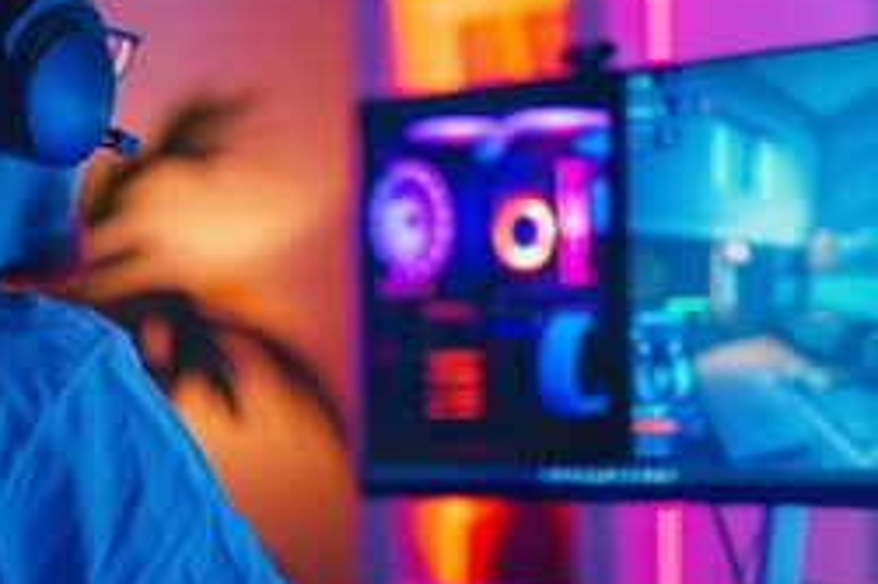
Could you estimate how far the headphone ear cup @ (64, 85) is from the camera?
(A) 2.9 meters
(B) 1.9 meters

B

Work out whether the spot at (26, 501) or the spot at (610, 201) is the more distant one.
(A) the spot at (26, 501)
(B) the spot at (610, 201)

B

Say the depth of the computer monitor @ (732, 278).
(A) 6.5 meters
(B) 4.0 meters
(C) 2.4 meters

C

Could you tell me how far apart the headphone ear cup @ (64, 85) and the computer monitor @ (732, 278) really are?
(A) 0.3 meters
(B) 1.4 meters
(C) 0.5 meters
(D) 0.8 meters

D

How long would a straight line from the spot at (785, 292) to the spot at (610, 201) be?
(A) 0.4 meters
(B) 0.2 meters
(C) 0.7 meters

B

